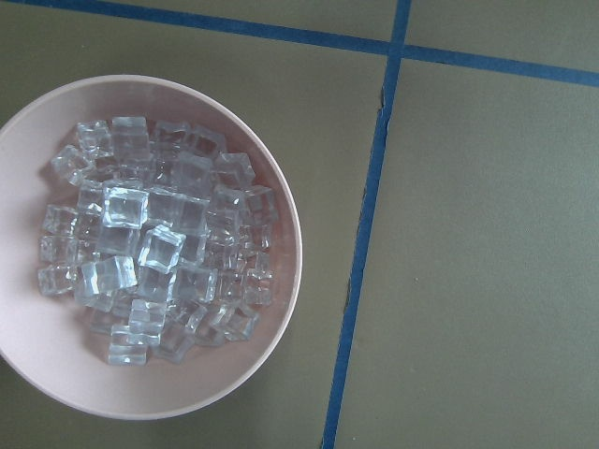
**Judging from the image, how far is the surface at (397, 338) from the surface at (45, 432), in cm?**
30.7cm

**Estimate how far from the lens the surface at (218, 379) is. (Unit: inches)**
11.0in

